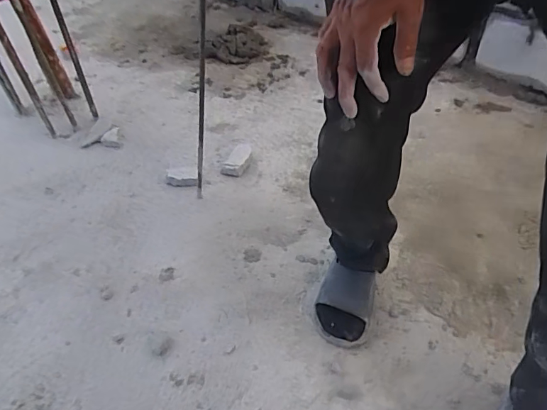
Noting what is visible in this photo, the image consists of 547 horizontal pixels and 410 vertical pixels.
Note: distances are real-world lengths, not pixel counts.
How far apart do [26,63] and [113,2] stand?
898 mm

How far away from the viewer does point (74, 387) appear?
75.6 centimetres

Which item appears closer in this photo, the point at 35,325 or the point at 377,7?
the point at 377,7

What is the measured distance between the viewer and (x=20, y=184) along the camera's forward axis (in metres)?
1.202

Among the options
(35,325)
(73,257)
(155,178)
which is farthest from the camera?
(155,178)

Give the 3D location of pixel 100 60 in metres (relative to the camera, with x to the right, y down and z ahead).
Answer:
(-0.629, -0.524, 1.689)

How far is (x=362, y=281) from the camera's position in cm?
81.5

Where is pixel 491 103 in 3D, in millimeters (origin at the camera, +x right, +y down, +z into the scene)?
(640, -296, 1299)

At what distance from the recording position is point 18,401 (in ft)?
2.417

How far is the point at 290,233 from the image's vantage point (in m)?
0.978

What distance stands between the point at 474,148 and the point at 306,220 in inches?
21.20

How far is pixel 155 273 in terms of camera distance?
923mm

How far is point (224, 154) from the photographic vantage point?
3.911 ft

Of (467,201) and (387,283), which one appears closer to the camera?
(387,283)

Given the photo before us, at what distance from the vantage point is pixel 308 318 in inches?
32.31

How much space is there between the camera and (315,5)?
1692 mm

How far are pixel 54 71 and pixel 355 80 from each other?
3.989ft

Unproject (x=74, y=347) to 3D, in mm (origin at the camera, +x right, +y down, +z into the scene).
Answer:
(-358, 256, 810)

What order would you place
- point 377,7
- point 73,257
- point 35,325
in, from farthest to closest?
point 73,257, point 35,325, point 377,7

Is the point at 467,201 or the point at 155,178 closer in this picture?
the point at 467,201

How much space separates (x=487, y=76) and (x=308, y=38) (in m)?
0.633

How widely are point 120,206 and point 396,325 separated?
68.3 cm

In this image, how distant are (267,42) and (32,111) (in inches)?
32.05
